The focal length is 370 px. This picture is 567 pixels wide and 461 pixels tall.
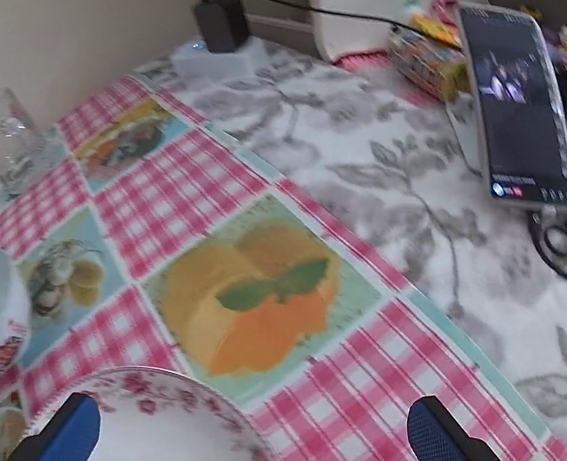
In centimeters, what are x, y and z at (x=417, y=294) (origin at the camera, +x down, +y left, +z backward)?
(3.5, -7.9, -20.4)

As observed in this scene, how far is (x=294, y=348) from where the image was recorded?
0.198 m

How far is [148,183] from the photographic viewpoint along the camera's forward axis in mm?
311

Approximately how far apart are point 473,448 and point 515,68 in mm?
260

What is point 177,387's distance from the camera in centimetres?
17.0

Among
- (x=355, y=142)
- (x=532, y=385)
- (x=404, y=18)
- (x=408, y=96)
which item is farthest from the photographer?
(x=404, y=18)

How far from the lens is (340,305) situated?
209 millimetres

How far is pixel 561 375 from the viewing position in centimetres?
15.6

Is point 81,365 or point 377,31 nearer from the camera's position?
point 81,365

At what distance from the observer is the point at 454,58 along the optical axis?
0.965 ft

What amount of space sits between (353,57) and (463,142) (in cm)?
17.8

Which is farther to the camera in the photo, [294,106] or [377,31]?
[377,31]

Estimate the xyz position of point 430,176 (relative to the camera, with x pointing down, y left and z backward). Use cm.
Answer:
(-4.2, -10.8, -25.7)

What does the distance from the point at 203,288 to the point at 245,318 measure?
3.7 cm

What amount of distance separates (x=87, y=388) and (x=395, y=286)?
188 mm

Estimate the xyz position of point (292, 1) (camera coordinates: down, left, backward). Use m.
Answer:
(-0.427, -0.027, -0.596)

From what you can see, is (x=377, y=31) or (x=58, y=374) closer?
(x=58, y=374)

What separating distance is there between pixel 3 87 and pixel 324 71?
18.02 inches

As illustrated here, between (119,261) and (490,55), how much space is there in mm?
320

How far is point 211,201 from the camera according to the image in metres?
0.281

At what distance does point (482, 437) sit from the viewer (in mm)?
147

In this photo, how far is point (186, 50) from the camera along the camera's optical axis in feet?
1.387

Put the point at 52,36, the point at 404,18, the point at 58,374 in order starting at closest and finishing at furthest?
1. the point at 58,374
2. the point at 404,18
3. the point at 52,36
